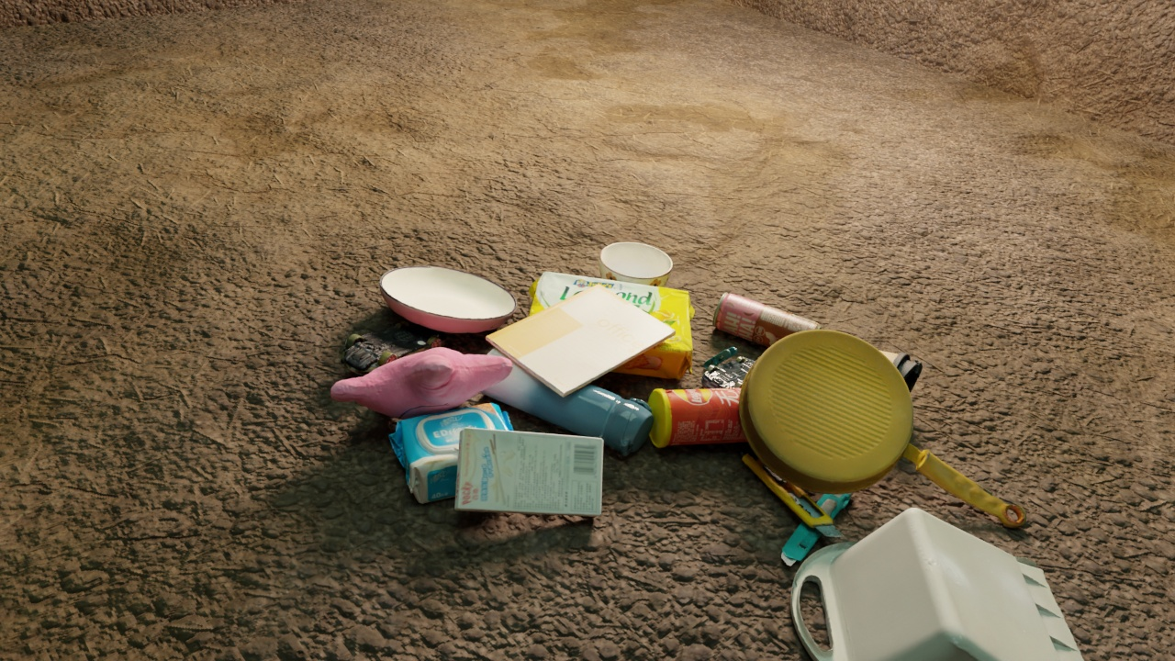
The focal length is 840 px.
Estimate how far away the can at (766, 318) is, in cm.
122.6
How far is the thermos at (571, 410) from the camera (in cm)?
103.1
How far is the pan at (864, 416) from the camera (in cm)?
98.1
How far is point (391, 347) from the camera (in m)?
1.077
